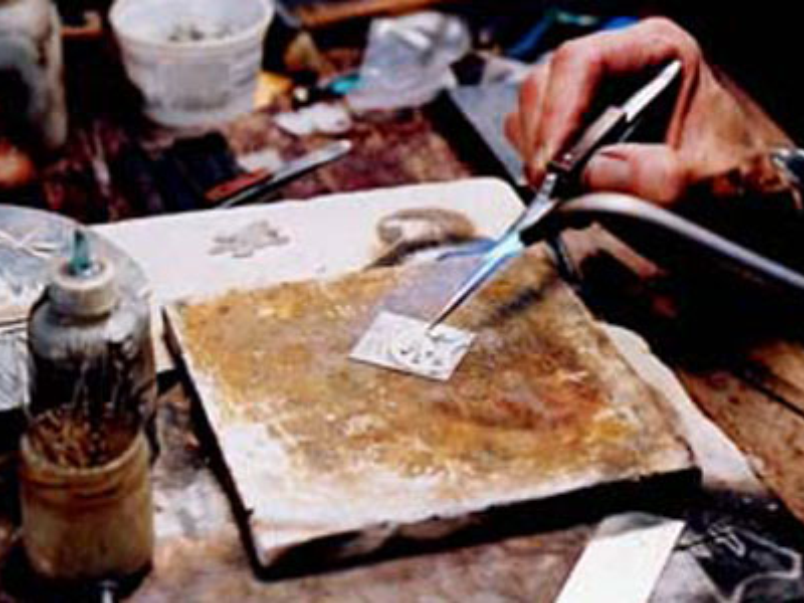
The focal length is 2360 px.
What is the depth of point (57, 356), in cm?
92.8
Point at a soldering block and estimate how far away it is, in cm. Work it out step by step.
Location: (413, 427)
Opposite edges: (199, 403), (678, 415)
Size in pixels = sqrt((678 - 199)**2 + (415 - 403)**2) = 479 px
Physical size ~ 20.2 cm
Distance = focal length * physical size / size in pixels = 2360 * 20.2 / 479 = 99.5 cm
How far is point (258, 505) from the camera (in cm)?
94.6
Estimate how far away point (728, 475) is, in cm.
101.7
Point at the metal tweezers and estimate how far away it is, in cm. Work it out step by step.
Location: (557, 175)
Opposite edges: (429, 330), (672, 61)
Size in pixels = sqrt((672 - 429)**2 + (330 - 61)**2) = 363 px
Physical size ~ 16.6 cm
Distance = focal length * physical size / size in pixels = 2360 * 16.6 / 363 = 107.9 cm
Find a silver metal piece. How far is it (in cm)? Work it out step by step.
Location: (413, 346)
Opposite edges: (358, 340), (465, 352)
Size in pixels = sqrt((465 - 358)**2 + (352 - 340)**2) = 108 px
Physical size ~ 4.7 cm
Distance = focal length * physical size / size in pixels = 2360 * 4.7 / 108 = 102.7 cm
